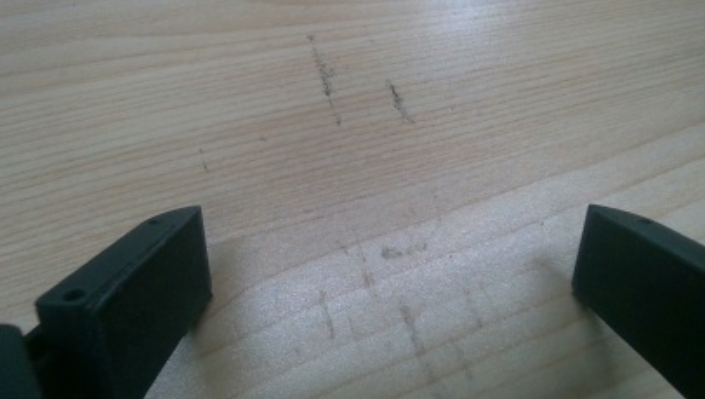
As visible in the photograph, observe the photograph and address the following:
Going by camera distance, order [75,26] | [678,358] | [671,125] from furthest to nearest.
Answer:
[75,26], [671,125], [678,358]

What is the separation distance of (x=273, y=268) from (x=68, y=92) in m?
0.10

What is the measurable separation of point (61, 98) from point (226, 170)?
66 millimetres

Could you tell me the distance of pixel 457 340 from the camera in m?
0.09

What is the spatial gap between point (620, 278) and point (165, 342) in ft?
0.29

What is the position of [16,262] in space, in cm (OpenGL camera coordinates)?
(-9.0, -1.7, -10.0)

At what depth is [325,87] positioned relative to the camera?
12.6 cm

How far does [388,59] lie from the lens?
0.430 ft

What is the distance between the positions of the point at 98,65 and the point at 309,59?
75mm

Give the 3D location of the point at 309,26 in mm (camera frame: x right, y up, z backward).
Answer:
(-16, 64, -138)

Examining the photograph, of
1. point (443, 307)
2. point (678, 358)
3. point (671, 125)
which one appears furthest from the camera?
point (671, 125)

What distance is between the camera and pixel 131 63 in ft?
0.43

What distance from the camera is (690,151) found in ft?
0.38

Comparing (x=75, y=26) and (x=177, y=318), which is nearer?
(x=177, y=318)

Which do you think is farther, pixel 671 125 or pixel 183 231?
pixel 671 125

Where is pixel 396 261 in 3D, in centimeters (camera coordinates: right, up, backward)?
(1.2, -1.6, -10.0)

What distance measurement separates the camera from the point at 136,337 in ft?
0.20

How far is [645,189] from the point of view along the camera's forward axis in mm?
109

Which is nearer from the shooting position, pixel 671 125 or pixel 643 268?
pixel 643 268

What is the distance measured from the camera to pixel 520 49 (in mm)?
133

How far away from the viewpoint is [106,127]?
0.12 metres

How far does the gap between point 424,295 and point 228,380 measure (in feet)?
0.17

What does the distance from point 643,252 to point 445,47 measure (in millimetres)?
94
